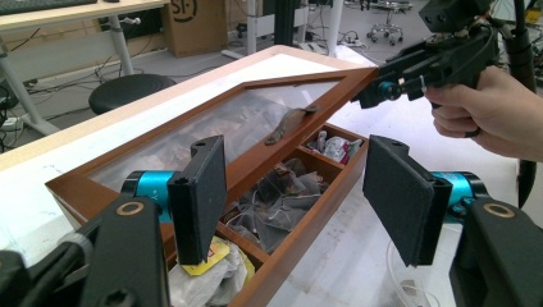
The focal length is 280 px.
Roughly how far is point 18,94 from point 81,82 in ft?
2.39

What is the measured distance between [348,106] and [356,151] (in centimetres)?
20.6

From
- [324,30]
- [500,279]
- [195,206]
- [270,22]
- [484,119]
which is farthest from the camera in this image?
[324,30]

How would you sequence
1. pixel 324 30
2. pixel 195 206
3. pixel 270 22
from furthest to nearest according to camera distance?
pixel 324 30 → pixel 270 22 → pixel 195 206

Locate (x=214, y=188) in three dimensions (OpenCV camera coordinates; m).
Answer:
(-0.018, 0.012, 0.089)

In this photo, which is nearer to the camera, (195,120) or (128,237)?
(128,237)

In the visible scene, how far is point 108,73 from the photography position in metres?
2.18

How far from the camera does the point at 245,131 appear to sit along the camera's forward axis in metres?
0.25

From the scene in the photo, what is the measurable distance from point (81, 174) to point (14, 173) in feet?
0.53

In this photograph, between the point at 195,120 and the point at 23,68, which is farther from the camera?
the point at 23,68

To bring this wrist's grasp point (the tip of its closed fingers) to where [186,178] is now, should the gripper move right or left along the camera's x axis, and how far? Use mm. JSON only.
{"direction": "left", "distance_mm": 33}

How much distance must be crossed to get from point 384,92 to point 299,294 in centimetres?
19.2

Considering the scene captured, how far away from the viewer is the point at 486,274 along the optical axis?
0.06 metres

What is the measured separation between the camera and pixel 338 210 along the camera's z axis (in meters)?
0.30

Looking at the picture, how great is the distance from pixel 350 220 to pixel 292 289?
0.10 meters

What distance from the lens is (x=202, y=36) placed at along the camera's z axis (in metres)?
2.52

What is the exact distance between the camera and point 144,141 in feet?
0.96

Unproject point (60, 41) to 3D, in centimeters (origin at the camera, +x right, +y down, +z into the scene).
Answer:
(-110.5, -58.6, 145.1)

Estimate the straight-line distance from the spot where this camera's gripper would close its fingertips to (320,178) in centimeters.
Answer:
17.4

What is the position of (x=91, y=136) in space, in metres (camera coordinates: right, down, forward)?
(-0.258, -0.023, 0.398)

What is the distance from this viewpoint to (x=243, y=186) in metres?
0.17

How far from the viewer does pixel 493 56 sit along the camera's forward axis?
0.804 feet

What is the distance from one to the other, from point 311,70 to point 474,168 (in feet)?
1.22

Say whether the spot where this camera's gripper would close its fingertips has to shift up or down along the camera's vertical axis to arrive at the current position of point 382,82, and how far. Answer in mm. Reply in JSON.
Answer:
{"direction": "up", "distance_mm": 73}

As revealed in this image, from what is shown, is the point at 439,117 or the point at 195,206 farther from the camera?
the point at 439,117

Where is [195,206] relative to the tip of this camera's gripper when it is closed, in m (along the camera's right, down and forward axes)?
(-0.030, 0.008, -0.039)

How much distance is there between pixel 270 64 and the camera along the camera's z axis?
64.3 centimetres
